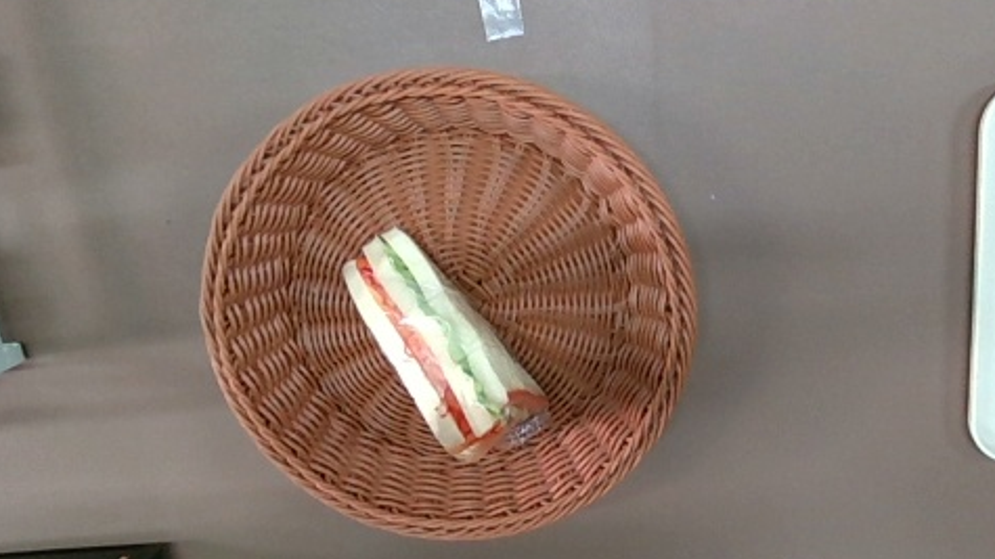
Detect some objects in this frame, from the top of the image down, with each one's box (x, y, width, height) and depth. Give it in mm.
- brown wicker basket: [201, 69, 497, 471], 518 mm
- wrapped sandwich: [344, 228, 205, 233], 433 mm

